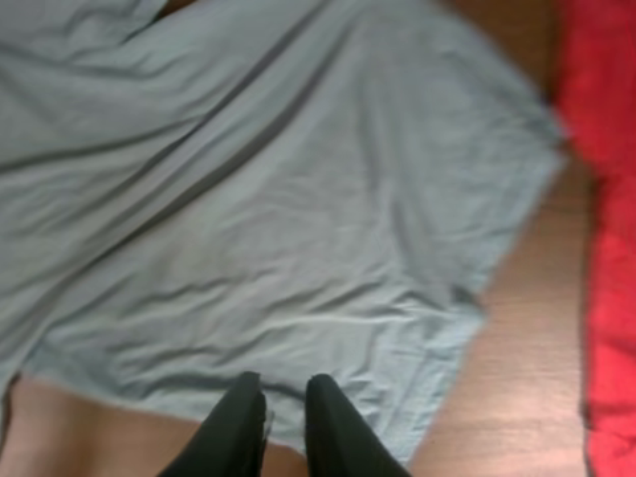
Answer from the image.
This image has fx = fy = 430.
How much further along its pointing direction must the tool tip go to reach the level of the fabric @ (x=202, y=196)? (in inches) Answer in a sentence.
Counting only the direction the gripper points, the fabric @ (x=202, y=196) is ahead of the jaw tips by 11.9 inches.
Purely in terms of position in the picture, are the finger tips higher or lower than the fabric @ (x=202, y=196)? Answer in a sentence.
The finger tips are lower in the picture.
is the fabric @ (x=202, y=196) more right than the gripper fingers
no
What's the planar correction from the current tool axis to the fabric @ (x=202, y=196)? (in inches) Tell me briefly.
Shift 3.0 inches left and 2.3 inches down.
